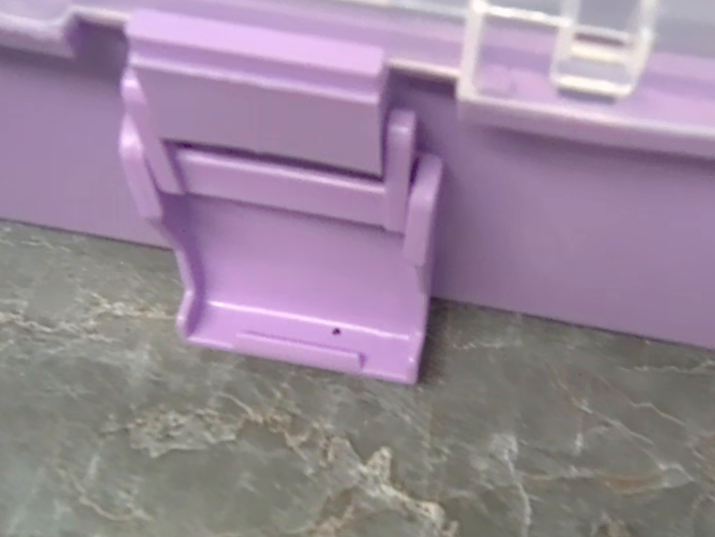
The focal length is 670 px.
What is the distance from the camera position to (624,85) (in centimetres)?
7.8

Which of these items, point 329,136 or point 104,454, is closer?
point 329,136

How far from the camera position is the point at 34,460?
137mm

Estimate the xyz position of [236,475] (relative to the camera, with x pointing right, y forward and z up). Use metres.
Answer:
(-0.023, 0.133, -0.038)

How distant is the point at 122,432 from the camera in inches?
5.46

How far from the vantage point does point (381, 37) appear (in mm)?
84

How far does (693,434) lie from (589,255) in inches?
1.84

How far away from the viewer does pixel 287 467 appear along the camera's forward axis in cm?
13.3

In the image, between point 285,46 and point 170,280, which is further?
point 170,280

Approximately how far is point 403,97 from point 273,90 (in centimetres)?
1.7

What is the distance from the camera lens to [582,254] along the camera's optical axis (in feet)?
0.384

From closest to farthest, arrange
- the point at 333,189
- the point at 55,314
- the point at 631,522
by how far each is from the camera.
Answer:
the point at 333,189, the point at 631,522, the point at 55,314

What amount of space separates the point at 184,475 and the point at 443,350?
58mm

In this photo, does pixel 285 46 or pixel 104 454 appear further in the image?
pixel 104 454

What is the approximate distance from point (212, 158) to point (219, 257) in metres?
0.029

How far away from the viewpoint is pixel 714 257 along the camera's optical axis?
0.108m

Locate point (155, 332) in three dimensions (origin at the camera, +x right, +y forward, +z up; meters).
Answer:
(-0.043, 0.150, -0.013)

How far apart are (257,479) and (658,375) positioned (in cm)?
8.7

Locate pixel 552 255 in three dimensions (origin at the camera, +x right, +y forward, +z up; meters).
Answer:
(0.036, 0.120, 0.002)

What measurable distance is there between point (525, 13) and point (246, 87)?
35mm

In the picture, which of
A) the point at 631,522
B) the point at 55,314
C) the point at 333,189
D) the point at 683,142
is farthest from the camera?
the point at 55,314

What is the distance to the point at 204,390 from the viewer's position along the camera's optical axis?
0.142 meters

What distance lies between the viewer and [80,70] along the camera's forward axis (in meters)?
0.104
